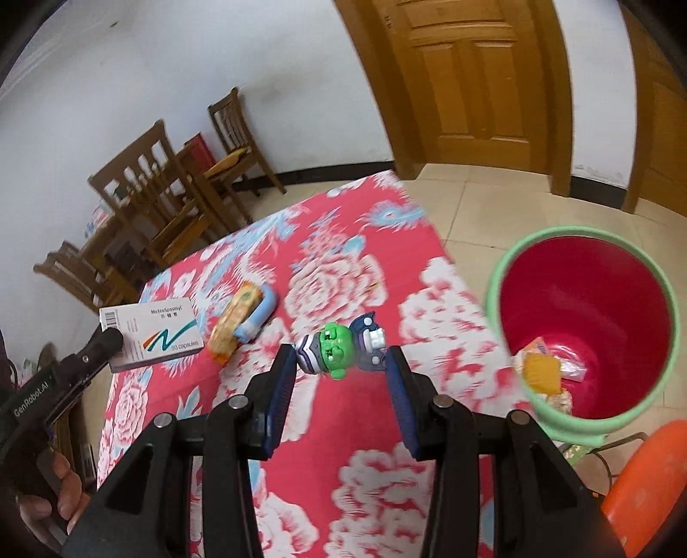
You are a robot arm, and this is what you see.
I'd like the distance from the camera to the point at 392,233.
306 mm.
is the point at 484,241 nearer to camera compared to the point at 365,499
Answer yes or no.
No.
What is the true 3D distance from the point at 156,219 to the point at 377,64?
1265 mm.
